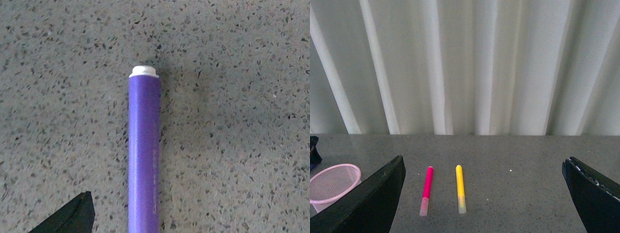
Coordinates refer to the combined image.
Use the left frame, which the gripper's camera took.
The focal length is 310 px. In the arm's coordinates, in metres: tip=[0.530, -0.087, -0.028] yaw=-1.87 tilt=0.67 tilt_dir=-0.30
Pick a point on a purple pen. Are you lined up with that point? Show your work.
Purple pen: at (144, 168)
Going straight down, the gripper lands at: (201, 197)
Gap right in the image ≈ -0.028 m
Gap up in the image ≈ 0.014 m
Image right, in the arm's axes = (cos(yaw), sin(yaw)) = (cos(-1.87), sin(-1.87)) = (-0.295, -0.956)
Image up, in the arm's axes = (-sin(yaw), cos(yaw)) = (0.956, -0.295)
Move = gap right · image right + gap up · image up = -0.028 · (-0.295, -0.956) + 0.014 · (0.956, -0.295) = (0.022, 0.023) m
Target = tip + move = (0.530, -0.087) + (0.022, 0.023) = (0.552, -0.064) m
Length of the move = √(0.022² + 0.023²) = 0.032 m
Lined up (within 0.02 m)? 0.032 ≥ 0.02, so no
